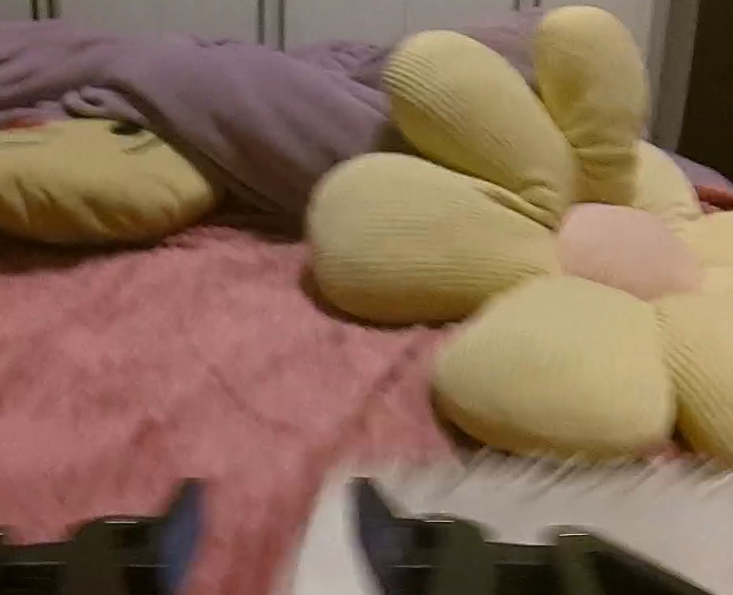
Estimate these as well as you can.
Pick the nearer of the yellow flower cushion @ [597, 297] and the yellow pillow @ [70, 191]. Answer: The yellow flower cushion is closer.
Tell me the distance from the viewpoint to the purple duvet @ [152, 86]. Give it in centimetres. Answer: I'd say 57.6 cm.
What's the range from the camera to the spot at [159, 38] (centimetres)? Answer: Approximately 72.0 cm.
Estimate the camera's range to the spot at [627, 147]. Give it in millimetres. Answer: 546 mm.
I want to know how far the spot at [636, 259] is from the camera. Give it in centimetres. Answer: About 47.8 cm.
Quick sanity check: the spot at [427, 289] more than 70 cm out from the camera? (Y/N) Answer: N
